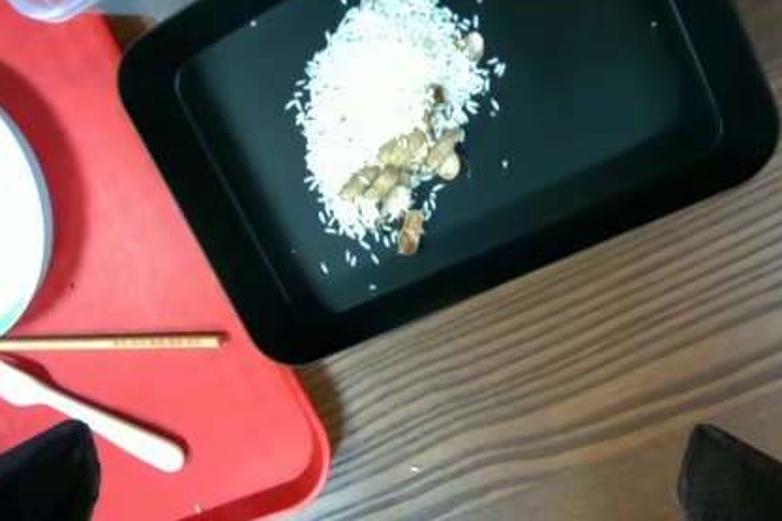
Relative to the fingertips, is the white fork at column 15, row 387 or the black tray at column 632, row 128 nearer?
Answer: The black tray
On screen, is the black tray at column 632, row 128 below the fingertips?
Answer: No
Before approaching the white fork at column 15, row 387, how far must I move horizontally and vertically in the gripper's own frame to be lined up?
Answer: Left by 25.2 cm; down by 19.3 cm
